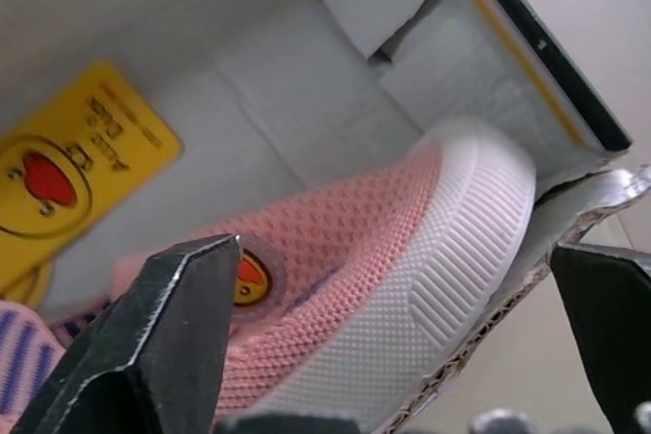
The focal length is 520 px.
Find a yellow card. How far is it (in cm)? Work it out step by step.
Location: (57, 172)
Endpoints: (3, 140), (74, 236)
Apparent span = √((74 − 3)² + (236 − 140)²) = 119 px
Physical span ≈ 3.8 cm
Distance = focal length × physical span ÷ apparent span = 520 × 3.8 ÷ 119 = 16.6 cm
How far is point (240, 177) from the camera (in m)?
0.17
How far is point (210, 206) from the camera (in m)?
0.17
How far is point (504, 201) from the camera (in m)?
0.12
